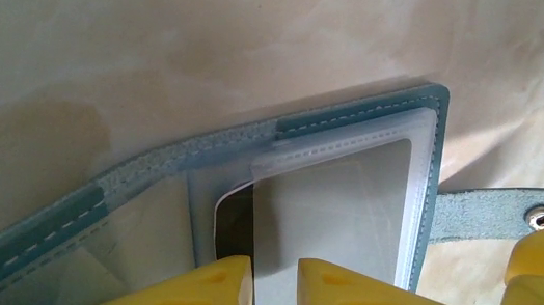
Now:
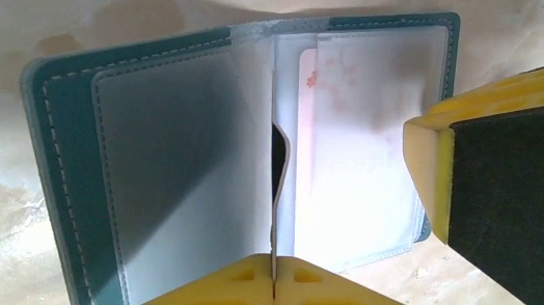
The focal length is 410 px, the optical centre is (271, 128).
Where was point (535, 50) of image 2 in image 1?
[531, 128]
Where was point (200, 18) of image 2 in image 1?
[137, 130]
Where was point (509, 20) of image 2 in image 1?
[513, 99]
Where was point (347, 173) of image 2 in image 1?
out of view
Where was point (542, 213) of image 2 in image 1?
out of view
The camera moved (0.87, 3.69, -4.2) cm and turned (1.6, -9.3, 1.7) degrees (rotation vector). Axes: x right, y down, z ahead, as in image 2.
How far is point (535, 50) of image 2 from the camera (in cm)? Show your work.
In image 1: (531, 128)
Lens distortion: small
Corrected for the turn = (531, 128) rotated by (-1.6, 9.3, -1.7) degrees = (636, 130)
Parallax in x = 636 − 535 = 101 px
Pixels from centre = 636 − 271 = 365 px
Depth = (focal length × move right − pixels from centre × move ahead) / parallax = (410 × 0.87 − 365 × (-4.2)) / 101 = (356.7 − (-1533)) / 101 = 1889.7 / 101 = 18.7 cm
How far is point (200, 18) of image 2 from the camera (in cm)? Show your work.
In image 1: (137, 130)
Lens distortion: small
Corrected for the turn = (137, 130) rotated by (-1.6, 9.3, -1.7) degrees = (208, 144)
Parallax in y = 144 − 18 = 126 px
Pixels from centre = 144 − 128 = 16 px
Depth = (focal length × move down − pixels from centre × move ahead) / parallax = (410 × 3.69 − 16 × (-4.2)) / 126 = (1512.9 − (-67.2)) / 126 = 1580.1 / 126 = 12.5 cm
